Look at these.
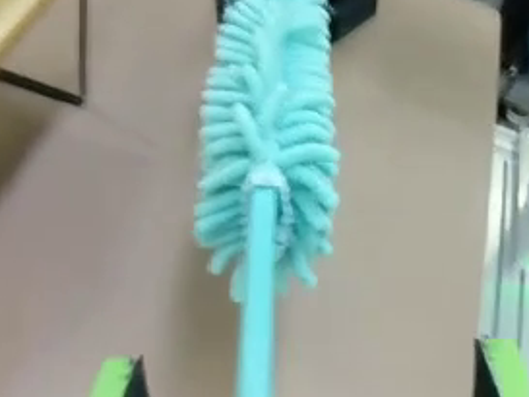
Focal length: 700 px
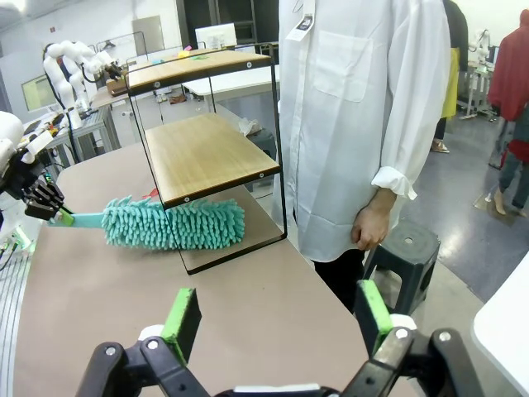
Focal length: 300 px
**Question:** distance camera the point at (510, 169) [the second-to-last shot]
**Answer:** From where the picture was taken, the point at (510, 169) is about 90.4 centimetres away.

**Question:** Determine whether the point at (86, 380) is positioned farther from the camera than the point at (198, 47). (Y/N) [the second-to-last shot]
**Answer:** N

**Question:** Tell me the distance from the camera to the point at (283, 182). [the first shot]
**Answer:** Relative to the camera, the point at (283, 182) sits at a depth of 30.6 centimetres.

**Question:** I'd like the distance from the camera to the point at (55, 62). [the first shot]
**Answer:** The point at (55, 62) sits 66.2 centimetres from the camera.

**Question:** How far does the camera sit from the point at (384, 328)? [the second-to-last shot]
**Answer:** As far as I can tell, the point at (384, 328) is 55.2 centimetres from the camera.

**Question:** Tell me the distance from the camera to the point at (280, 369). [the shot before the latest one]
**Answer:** The range from the camera to the point at (280, 369) is 51.4 centimetres.

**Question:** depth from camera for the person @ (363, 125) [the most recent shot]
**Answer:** As far as I can tell, the person @ (363, 125) is 55.6 centimetres from the camera.

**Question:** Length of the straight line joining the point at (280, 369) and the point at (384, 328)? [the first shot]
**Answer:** The estimated distance from the point at (384, 328) to the point at (280, 369) is 9.5 centimetres.

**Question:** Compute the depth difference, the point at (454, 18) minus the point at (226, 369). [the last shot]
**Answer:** The front-to-back separation from the point at (226, 369) back to the point at (454, 18) is 146.5 centimetres.

